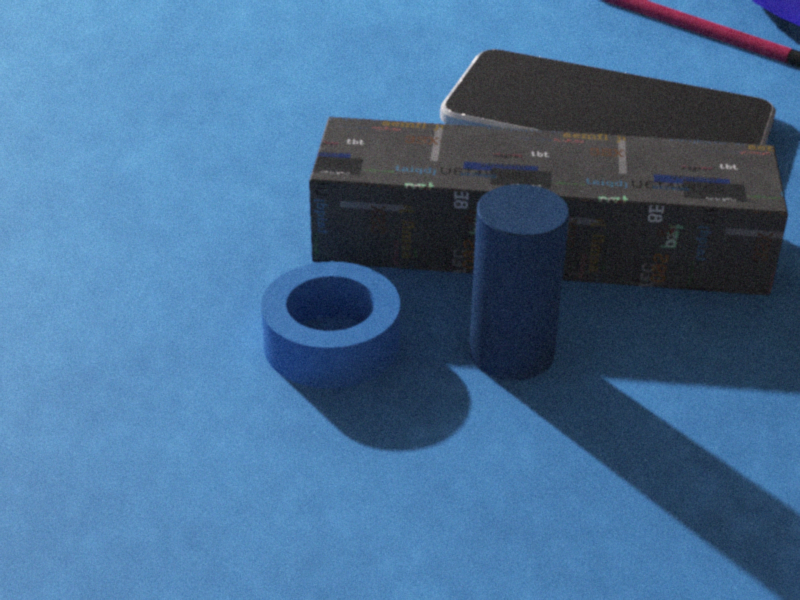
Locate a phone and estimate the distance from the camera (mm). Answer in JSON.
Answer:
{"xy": [599, 102], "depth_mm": 622}

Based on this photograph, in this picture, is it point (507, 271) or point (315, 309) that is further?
point (315, 309)

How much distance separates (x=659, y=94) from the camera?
629 mm

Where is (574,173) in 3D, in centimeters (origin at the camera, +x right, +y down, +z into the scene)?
(6.7, -4.8, 51.7)

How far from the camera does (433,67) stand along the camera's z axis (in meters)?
0.664

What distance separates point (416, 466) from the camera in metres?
0.447

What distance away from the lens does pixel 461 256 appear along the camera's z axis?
1.724 ft

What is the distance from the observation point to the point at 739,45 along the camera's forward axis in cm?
68.1

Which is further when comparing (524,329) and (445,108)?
(445,108)

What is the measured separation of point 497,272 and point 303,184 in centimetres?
15.2

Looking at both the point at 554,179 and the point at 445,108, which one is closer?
the point at 554,179

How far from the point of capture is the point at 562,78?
64.0cm

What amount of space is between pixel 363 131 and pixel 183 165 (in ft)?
0.314

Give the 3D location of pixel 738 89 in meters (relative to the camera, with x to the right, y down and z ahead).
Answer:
(0.163, -0.101, 0.650)

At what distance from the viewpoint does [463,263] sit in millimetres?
527

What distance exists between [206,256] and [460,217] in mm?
104

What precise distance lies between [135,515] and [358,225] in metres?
0.151

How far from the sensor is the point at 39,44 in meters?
0.679
